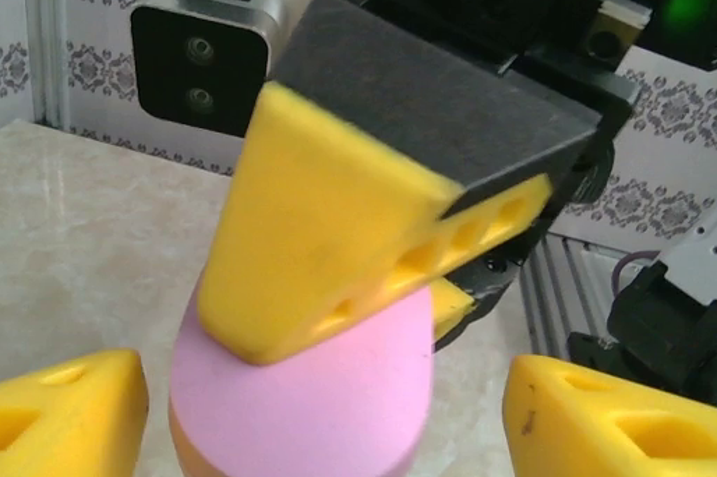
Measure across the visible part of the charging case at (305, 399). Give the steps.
Actual size: about 3.8 cm
Edge pixels: (171, 395), (429, 403)
Size in pixels = sqrt((429 - 171)^2 + (403 - 395)^2) = 258 px
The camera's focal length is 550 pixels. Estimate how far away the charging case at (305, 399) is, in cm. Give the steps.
Depth = focal length * actual size / size in pixels = 550 * 3.8 / 258 = 8.1 cm
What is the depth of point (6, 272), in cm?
50.8
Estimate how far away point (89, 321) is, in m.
0.474
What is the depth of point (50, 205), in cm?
61.2
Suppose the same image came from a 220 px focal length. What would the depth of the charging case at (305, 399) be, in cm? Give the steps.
Depth = focal length * actual size / size in pixels = 220 * 3.8 / 258 = 3.2 cm
